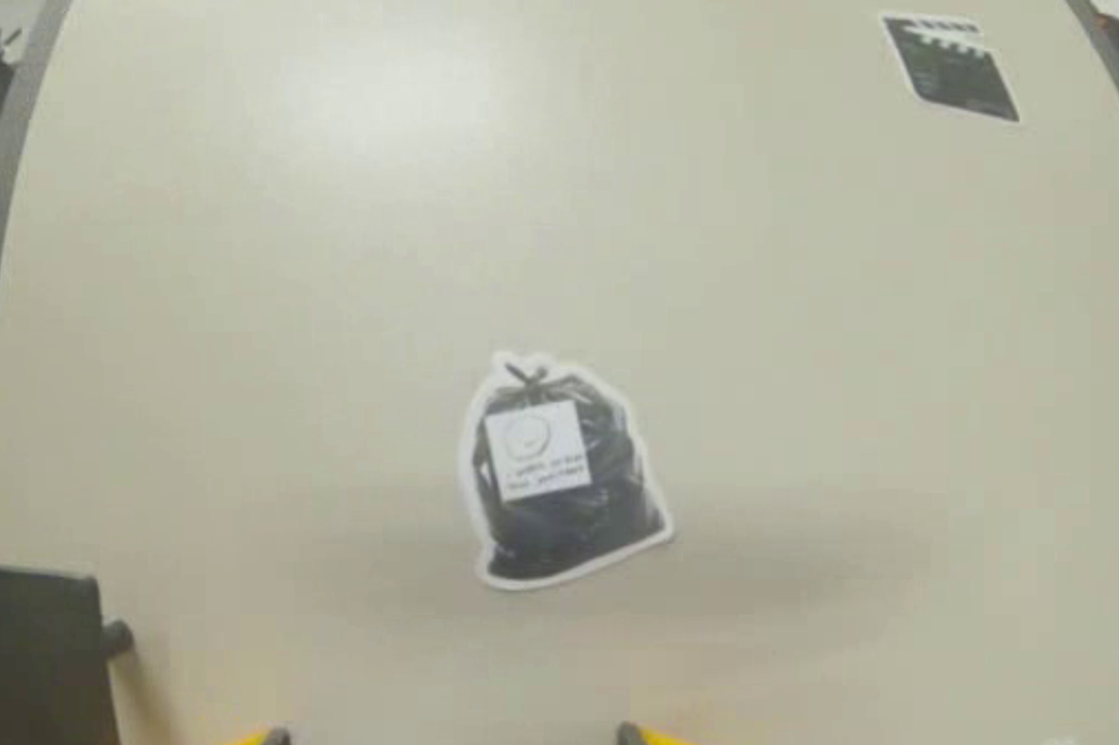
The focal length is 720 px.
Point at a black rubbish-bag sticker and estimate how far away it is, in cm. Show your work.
Location: (556, 460)
Opposite edges: (467, 489), (639, 432)
Span in the image = sqrt((639 - 467)^2 + (489 - 432)^2) = 181 px
Actual span ≈ 4.0 cm
Depth = focal length * actual span / span in the image = 720 * 4.0 / 181 = 15.9 cm
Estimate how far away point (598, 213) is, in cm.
16.1
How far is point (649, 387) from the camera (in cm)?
15.6
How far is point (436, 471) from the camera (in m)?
0.158
